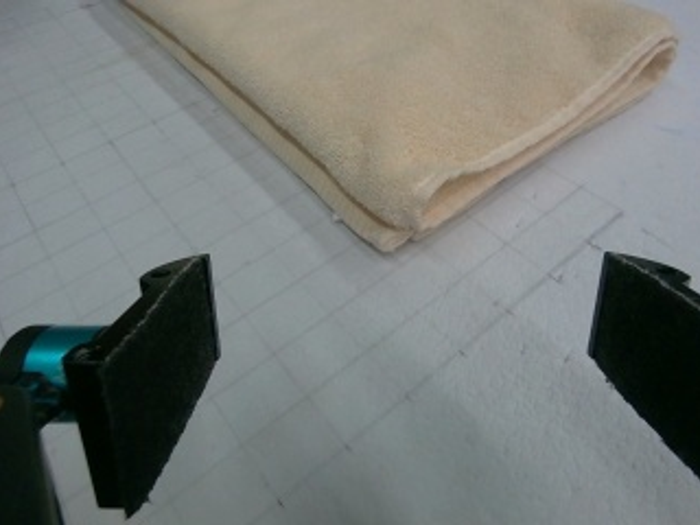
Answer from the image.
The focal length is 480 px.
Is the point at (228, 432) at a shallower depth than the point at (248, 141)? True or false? True.
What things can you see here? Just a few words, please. Folded beige cloth, black gripper fingers, white gridded surface
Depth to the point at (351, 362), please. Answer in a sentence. The depth of the point at (351, 362) is 6.2 in.
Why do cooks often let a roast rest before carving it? Resting helps the meat hold on to its juices, so less runs out when it is cut.
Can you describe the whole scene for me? A folded beige cloth lies on a white surface marked with a grid of thin lines. Two black gripper fingers reach in from the left and right sides, open and with nothing between them. A shiny teal part shows beside the left finger.
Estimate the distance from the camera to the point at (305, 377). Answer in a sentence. The scene depth at the point at (305, 377) is 6.1 in.
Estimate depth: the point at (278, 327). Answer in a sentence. From where the picture was taken, the point at (278, 327) is about 6.6 in away.
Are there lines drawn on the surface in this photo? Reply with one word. Yes
